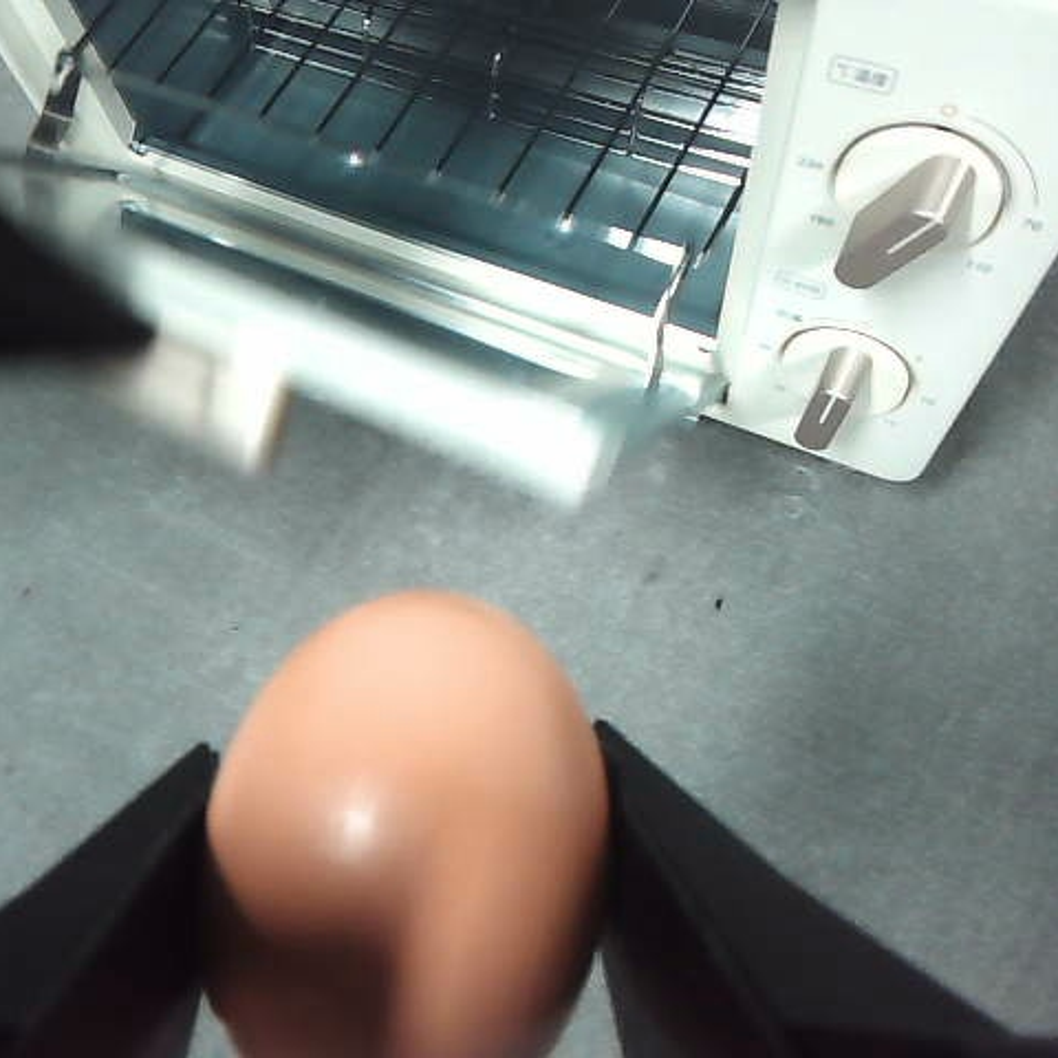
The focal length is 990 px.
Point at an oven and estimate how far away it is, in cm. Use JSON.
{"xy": [534, 232], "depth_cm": 40.2}
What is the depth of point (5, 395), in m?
0.440
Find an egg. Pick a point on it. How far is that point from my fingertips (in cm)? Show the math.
Where the fingertips would meet: pixel (404, 764), depth ≈ 12.3 cm
Egg: pixel (411, 799), depth ≈ 9.0 cm
Forward = object depth − fingertip depth = 9.0 − 12.3 = -3.3 cm
Right of the fingertips ≈ 0.0 cm
Down from the fingertips ≈ -0.5 cm
Distance = √(forward² + right² + down²) = √((-3.3)² + 0.0² + (-0.5)²) = 3.3 cm
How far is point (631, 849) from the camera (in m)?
0.093
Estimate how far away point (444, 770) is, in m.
0.091
